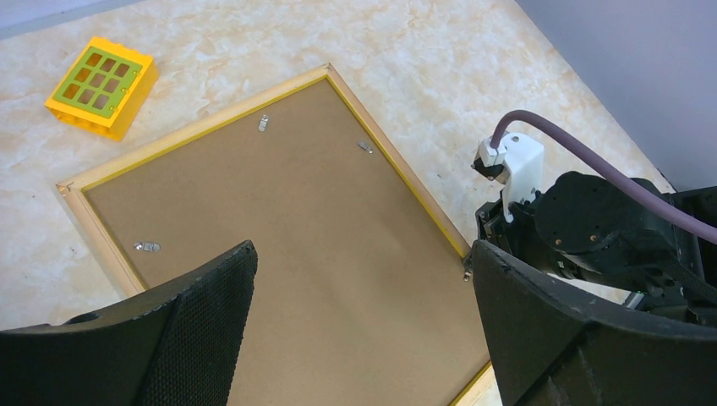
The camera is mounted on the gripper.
lens-to-pixel (x=622, y=140) distance - 631 mm
lens-to-pixel (x=261, y=208) distance - 415 mm
lens-to-pixel (x=611, y=272) distance - 251 mm
lens-to-pixel (x=355, y=256) distance - 427 mm
lens-to-pixel (x=232, y=153) distance - 427 mm
lens-to-pixel (x=146, y=79) distance - 409 mm
distance pixel (x=261, y=208) to pixel (x=232, y=153) - 76 mm
pixel (x=342, y=212) depth estimate - 440 mm
